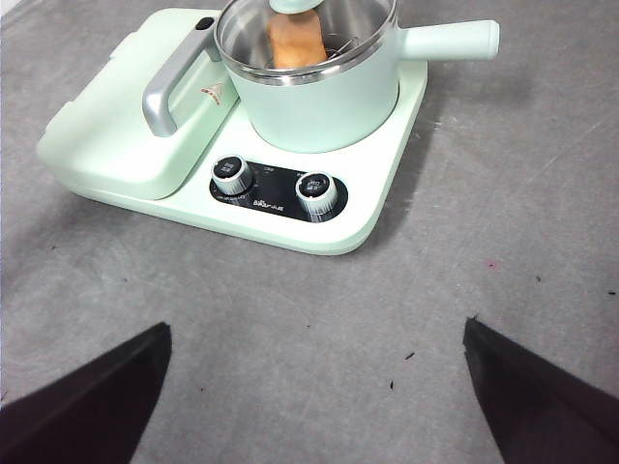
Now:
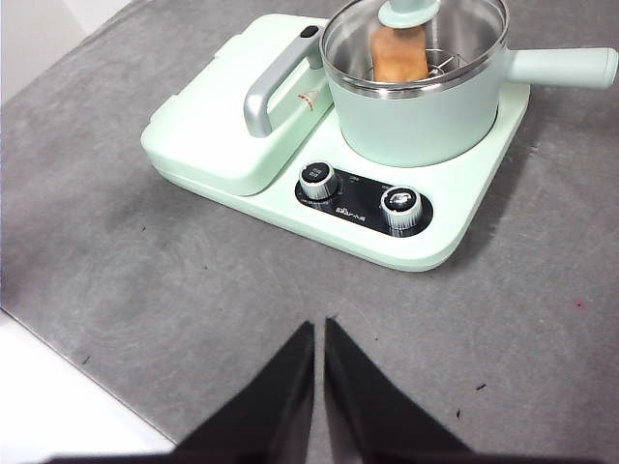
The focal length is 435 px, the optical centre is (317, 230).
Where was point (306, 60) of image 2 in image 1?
[205, 53]
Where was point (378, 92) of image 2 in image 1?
[280, 79]
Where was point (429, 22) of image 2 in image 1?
[322, 6]
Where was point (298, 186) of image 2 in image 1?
[212, 183]
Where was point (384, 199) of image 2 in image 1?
[299, 187]
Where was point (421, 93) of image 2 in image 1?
[321, 77]
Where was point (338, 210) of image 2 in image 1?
[255, 203]
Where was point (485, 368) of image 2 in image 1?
[412, 338]
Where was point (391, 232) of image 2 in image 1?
[310, 218]
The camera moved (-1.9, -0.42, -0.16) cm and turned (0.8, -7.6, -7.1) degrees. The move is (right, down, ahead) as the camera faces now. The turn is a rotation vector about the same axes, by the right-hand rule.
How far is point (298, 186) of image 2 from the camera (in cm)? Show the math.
Same point in image 1: (212, 183)
Lens distortion: small
With the camera's turn undone = (212, 183) rotated by (-0.8, 7.6, 7.1) degrees = (278, 181)
Parallax in x = 278 - 298 = -20 px
Pixels from centre = 278 - 317 = -39 px
Depth = (focal length · move right - pixels from centre · move ahead) / parallax = (435 · (-1.9) - (-39) · (-0.16)) / (-20) = (-826.5 - 6.24) / (-20) = -832.74 / (-20) = 41.6 cm
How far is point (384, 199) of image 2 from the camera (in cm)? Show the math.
Same point in image 1: (299, 187)
Lens distortion: small
With the camera's turn undone = (299, 187) rotated by (-0.8, 7.6, 7.1) degrees = (362, 195)
Parallax in x = 362 - 384 = -22 px
Pixels from centre = 362 - 317 = 45 px
Depth = (focal length · move right - pixels from centre · move ahead) / parallax = (435 · (-1.9) - 45 · (-0.16)) / (-22) = (-826.5 - (-7.2)) / (-22) = -819.3 / (-22) = 37.2 cm
